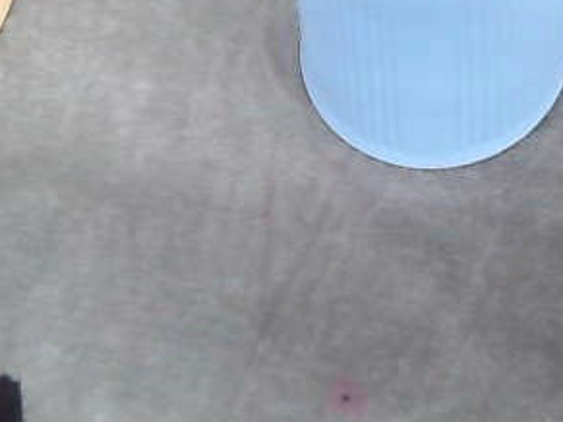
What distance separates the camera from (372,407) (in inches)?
9.55

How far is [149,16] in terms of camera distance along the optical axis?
29.4 cm

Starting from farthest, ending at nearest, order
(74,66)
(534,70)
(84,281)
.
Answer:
(74,66)
(84,281)
(534,70)

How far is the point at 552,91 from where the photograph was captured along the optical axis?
0.254 m

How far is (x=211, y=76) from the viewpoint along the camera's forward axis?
0.283 metres

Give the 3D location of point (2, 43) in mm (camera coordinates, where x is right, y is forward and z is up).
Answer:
(-94, 300, 57)

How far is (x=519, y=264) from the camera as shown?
0.813ft

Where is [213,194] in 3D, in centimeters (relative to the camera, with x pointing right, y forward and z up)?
(-2.1, 27.1, 0.5)

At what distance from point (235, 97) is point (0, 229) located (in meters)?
0.084

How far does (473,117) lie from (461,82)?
2.0 centimetres

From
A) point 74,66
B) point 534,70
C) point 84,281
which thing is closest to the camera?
point 534,70

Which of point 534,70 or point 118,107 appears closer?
point 534,70

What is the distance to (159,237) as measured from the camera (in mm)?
269

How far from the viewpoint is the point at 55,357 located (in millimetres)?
263

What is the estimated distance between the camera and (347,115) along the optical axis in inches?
9.98

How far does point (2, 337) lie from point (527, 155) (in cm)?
16.6

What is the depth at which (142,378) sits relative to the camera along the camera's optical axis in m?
0.256

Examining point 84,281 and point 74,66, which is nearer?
point 84,281

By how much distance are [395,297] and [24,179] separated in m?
0.124

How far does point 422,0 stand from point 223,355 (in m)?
0.118

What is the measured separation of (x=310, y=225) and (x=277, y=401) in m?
0.052

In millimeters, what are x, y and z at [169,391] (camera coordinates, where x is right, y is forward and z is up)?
(-32, 254, -52)
